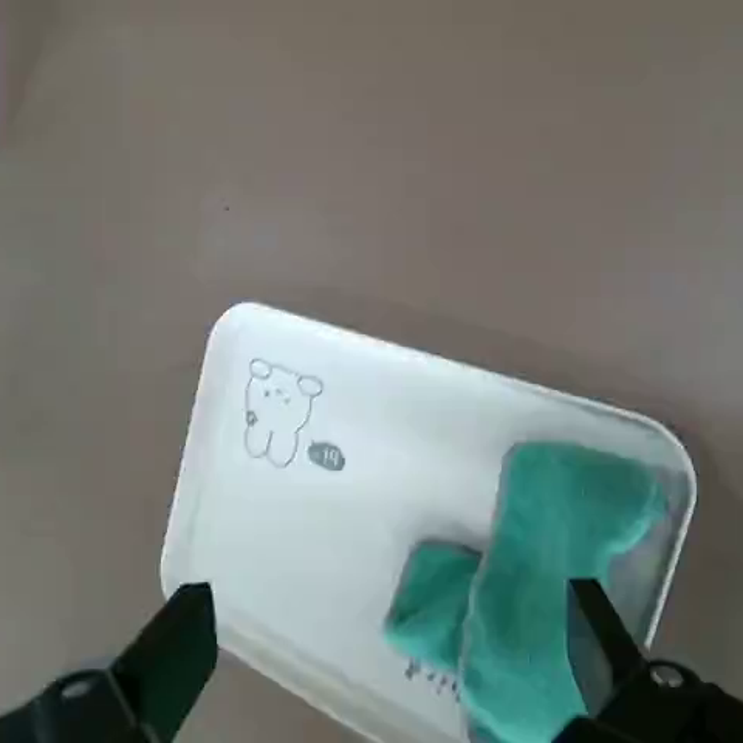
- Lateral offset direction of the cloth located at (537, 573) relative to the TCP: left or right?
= right
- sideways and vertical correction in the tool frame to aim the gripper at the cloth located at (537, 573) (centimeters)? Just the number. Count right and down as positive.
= [5.9, 5.5]
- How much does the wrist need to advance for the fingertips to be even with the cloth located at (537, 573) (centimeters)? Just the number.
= 12.3
